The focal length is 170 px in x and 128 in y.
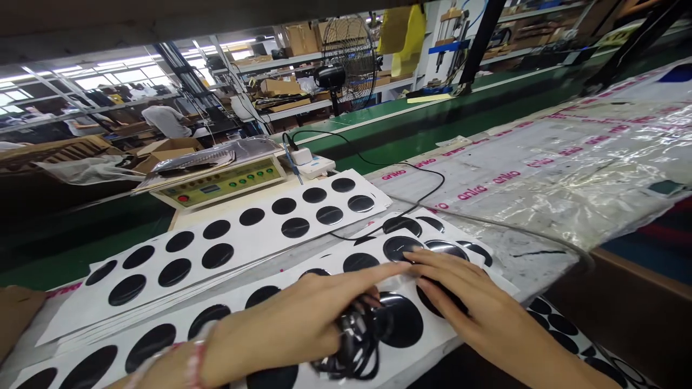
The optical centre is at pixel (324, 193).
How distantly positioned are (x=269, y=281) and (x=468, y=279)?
9.12 inches

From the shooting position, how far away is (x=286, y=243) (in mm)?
280

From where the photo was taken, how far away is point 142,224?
409 millimetres

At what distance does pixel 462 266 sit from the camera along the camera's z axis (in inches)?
7.08

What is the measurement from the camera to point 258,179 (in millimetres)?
402

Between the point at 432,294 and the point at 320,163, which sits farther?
the point at 320,163

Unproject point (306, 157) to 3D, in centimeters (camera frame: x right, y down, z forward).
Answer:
(-4.6, -12.1, 42.4)

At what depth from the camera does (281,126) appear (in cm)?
210.9

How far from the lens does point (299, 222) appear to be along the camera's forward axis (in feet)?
1.002

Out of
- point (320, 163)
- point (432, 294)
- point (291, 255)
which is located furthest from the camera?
point (320, 163)

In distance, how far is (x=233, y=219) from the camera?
0.327m

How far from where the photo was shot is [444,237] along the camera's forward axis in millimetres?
250

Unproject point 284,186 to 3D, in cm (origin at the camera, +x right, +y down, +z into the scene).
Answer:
(-9.4, -2.0, 38.9)

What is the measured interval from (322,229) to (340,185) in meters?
0.127

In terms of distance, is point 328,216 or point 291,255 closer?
point 291,255

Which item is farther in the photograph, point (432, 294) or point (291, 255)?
point (291, 255)

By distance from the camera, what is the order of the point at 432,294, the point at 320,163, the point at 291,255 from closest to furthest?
the point at 432,294
the point at 291,255
the point at 320,163

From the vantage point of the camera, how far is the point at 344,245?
0.866 feet

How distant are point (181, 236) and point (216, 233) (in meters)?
0.073

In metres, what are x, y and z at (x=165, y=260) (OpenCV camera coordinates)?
(-0.271, 0.150, 0.284)

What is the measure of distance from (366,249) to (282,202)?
19.7 centimetres

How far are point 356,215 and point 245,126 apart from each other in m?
2.166

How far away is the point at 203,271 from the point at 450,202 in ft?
1.447
